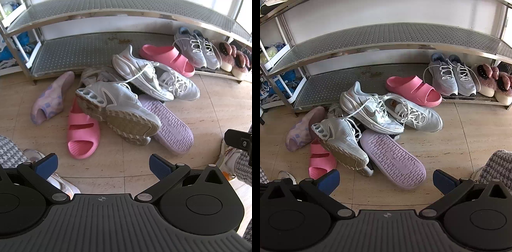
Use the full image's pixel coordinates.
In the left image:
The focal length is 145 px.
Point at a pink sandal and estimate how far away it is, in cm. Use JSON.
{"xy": [82, 135], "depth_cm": 45.6}
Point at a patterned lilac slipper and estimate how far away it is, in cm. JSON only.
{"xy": [50, 101], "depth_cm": 47.8}
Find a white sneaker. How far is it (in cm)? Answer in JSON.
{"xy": [118, 110], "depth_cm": 34.1}
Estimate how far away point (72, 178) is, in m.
0.442
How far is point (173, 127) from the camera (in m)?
0.418
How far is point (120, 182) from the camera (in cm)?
42.9
